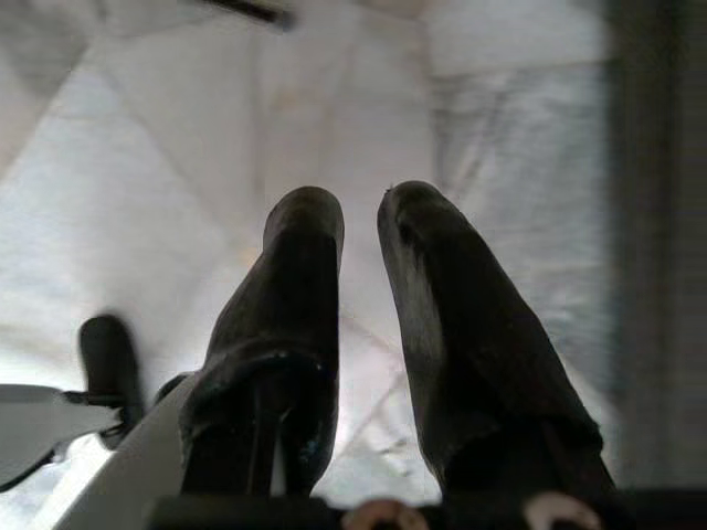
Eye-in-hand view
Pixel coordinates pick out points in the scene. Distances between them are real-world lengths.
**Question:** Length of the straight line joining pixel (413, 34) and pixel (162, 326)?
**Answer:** About 0.559m, straight-line.

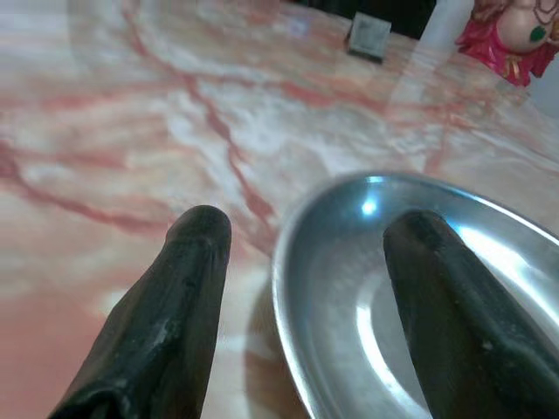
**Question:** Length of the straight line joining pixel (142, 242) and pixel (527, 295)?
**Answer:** About 0.216m, straight-line.

